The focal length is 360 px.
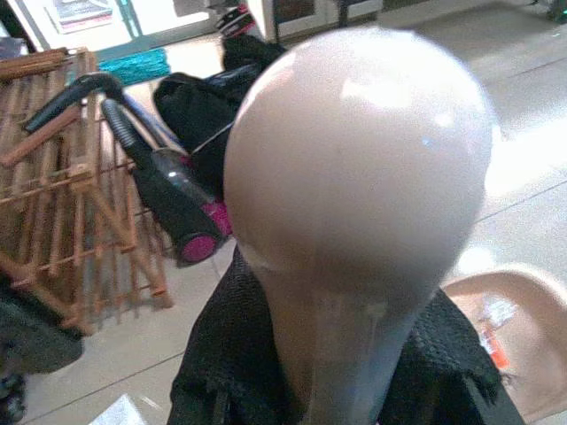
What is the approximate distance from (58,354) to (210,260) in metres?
0.390

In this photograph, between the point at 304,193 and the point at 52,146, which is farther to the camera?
the point at 52,146

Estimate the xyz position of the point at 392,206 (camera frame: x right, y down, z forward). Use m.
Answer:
(0.015, -0.001, 0.051)

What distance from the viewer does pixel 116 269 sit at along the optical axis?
3.116 ft

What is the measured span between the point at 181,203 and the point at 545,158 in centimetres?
105.0

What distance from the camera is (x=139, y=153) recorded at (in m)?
0.814

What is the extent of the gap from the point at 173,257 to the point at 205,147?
32.3 cm

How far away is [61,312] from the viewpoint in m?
0.771

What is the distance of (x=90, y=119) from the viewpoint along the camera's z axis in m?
0.706

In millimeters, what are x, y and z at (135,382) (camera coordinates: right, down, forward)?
(-325, 369, 786)

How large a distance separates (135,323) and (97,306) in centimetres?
10.2

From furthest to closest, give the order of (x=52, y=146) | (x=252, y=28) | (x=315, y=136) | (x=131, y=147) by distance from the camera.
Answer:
(x=252, y=28) > (x=131, y=147) > (x=52, y=146) > (x=315, y=136)

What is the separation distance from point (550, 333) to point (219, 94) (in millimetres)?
844

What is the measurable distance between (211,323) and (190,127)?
2.894 feet

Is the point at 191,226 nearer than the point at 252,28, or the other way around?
the point at 191,226

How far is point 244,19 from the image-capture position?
116.6 centimetres

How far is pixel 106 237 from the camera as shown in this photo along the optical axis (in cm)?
73.5

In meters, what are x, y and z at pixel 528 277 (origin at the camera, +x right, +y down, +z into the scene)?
(0.383, 0.103, 0.569)

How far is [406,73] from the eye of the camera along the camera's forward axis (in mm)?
53

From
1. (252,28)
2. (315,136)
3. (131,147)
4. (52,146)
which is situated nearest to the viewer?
(315,136)

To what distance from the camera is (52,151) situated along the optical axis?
62.9 centimetres

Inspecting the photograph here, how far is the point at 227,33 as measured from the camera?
3.932ft
